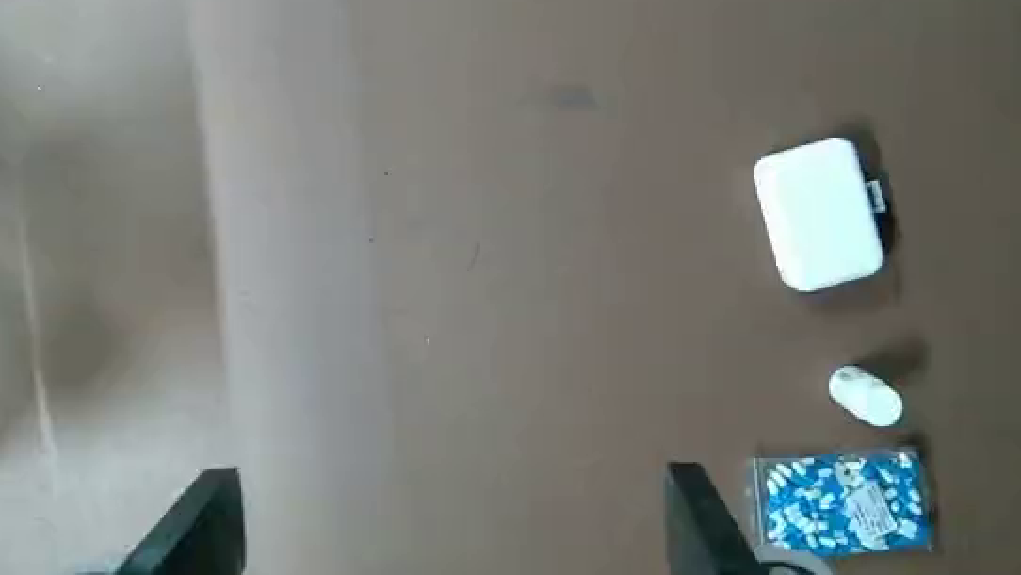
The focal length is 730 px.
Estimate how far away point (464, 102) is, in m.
0.590
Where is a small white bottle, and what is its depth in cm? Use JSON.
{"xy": [856, 391], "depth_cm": 54.7}
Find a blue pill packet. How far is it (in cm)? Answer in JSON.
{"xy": [846, 504], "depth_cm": 57.6}
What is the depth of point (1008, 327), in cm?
57.8
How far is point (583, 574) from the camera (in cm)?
59.6
